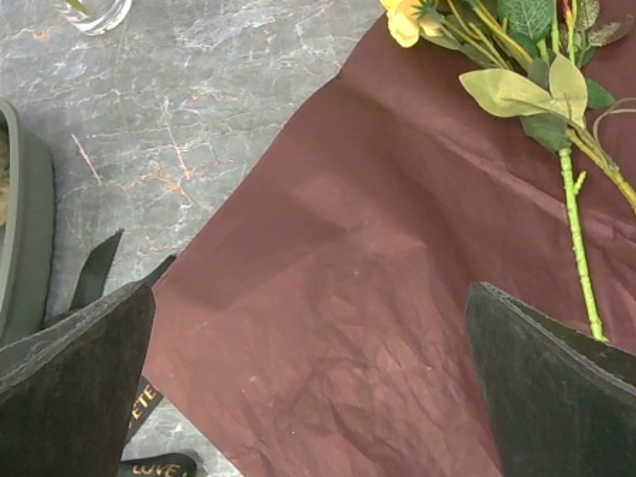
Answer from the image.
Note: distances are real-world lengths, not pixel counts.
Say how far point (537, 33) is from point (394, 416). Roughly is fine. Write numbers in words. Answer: Ten inches.
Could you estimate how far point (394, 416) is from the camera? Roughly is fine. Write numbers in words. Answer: Fourteen inches.
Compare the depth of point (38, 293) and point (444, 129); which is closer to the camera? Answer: Point (444, 129).
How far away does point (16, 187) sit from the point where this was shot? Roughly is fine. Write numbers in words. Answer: Seventeen inches.
